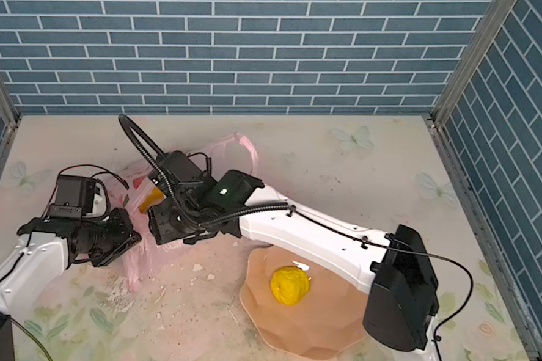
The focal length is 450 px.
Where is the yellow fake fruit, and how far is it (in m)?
(291, 284), 0.864 m
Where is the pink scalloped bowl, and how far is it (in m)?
(271, 317), 0.881 m
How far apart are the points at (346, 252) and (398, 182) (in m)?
0.661
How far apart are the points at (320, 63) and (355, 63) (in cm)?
8.9
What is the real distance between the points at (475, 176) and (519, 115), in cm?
22.0
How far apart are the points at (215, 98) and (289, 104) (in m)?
0.209
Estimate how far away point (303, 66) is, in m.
1.143
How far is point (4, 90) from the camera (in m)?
1.184
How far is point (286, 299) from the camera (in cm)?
87.0
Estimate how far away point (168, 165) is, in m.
0.631
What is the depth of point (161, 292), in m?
0.917
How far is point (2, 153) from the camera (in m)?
1.216
